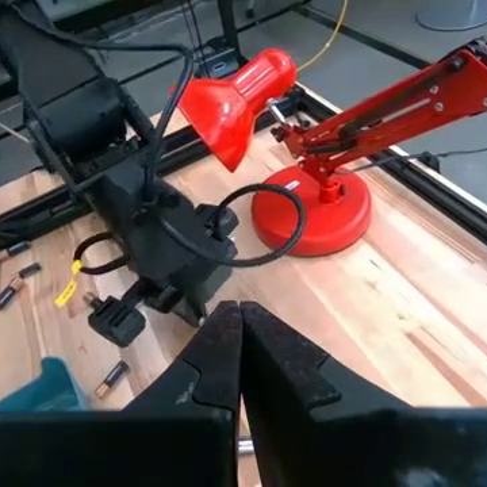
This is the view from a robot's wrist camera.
How far apart sideways are the gripper tips and the red desk lamp near 459,88, and in what direction? Give it in cm.
=> right 17.5 centimetres
Give the depth of the red desk lamp near 459,88 relative to the camera. Give it in cm.
=> about 31.4 centimetres
In the picture from the camera on the wrist, what's the up/down difference between the red desk lamp near 459,88 and the gripper's direction line? Give it in cm.
=> up 5.2 centimetres
